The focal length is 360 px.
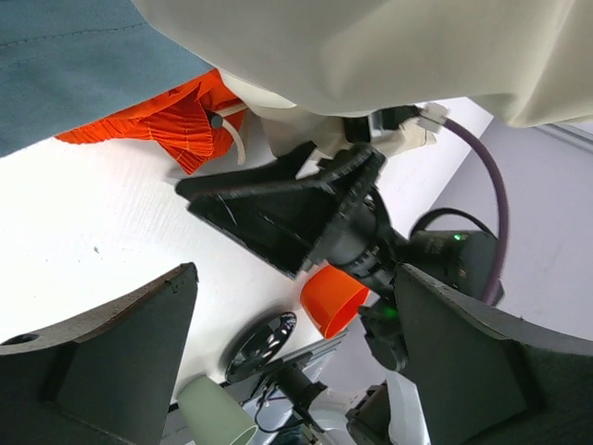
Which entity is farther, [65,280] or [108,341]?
[65,280]

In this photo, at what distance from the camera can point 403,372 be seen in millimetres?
343

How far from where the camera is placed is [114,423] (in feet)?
0.289

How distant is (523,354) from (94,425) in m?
0.091

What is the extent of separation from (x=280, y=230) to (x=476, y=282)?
5.52 inches

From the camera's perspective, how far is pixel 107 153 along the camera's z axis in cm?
23.3

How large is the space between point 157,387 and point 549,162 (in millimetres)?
970

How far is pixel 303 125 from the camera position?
0.975ft

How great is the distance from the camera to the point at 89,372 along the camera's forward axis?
0.076 meters

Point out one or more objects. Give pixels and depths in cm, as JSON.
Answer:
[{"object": "cloth", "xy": [165, 119], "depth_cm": 20.7}, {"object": "orange bowl", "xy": [334, 300], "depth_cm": 57.5}]

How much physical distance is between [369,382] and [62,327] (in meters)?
1.065

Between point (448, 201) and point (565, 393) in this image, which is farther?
point (448, 201)

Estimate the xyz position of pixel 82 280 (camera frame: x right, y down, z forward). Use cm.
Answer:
(-16.6, 4.0, 27.7)

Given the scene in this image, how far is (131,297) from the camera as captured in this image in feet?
0.348

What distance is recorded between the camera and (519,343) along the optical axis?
6.9 cm

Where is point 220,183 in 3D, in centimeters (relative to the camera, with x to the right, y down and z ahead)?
(-6.1, -3.5, 28.3)

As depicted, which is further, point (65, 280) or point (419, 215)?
point (419, 215)

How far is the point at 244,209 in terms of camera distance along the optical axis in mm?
222
